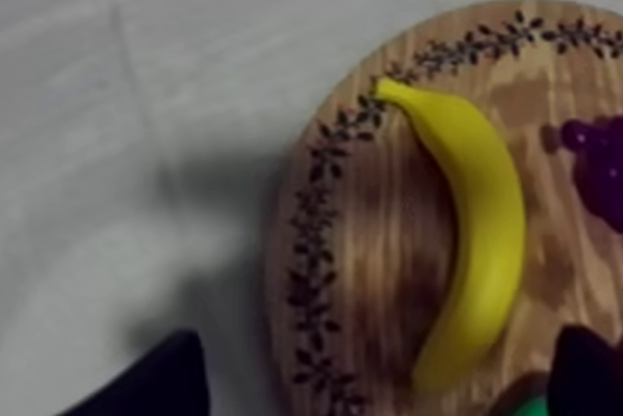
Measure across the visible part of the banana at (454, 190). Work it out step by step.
Real size ≈ 12.6 cm
Edges: (442, 93), (477, 363)
Apparent size = √((477 - 442)² + (363 - 93)²) = 272 px
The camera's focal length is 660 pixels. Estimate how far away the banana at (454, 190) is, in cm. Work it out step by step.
Distance from the camera = focal length × real size / apparent size = 660 × 12.6 / 272 = 30.6 cm
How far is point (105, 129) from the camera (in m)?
0.30
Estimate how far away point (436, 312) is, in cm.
31.1
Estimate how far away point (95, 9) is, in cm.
31.0
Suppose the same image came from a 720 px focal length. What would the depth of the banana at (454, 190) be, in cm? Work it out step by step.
Distance from the camera = focal length × real size / apparent size = 720 × 12.6 / 272 = 33.4 cm
